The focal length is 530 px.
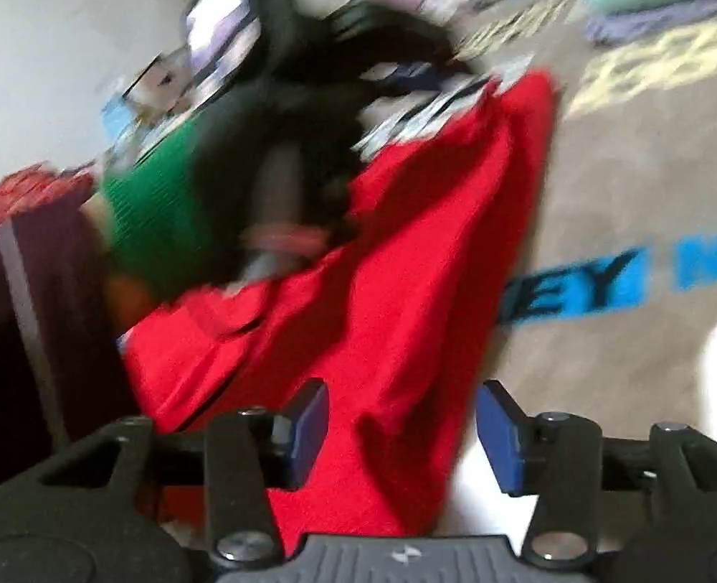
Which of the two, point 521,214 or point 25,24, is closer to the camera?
point 521,214

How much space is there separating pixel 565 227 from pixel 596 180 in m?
0.042

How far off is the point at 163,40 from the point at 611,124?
226.8 cm

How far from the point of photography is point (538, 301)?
8.58 inches

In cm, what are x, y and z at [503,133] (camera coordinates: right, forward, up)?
(9.3, 32.6, 10.2)

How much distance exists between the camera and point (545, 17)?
715mm

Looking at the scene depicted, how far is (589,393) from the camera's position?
6.44 inches

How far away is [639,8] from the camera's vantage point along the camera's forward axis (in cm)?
39.4

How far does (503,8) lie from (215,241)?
3.642ft

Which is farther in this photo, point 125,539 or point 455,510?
point 455,510

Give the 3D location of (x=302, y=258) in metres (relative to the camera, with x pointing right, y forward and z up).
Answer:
(-0.028, 0.261, 0.016)

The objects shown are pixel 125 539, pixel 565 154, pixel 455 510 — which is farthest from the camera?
pixel 565 154

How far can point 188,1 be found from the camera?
2.176 m

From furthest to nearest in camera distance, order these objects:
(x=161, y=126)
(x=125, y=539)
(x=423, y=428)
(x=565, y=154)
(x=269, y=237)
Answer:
(x=161, y=126)
(x=565, y=154)
(x=269, y=237)
(x=423, y=428)
(x=125, y=539)

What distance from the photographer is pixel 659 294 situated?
0.572 ft

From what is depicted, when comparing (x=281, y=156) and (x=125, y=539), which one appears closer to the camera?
(x=125, y=539)

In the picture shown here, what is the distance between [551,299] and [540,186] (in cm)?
10.8

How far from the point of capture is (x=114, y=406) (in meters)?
0.217

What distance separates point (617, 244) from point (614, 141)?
108mm

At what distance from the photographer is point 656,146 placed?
0.822 feet

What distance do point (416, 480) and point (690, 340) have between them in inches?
4.06

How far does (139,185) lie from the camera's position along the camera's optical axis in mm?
226

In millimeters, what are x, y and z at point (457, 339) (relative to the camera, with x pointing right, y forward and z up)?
(39, 213, -19)
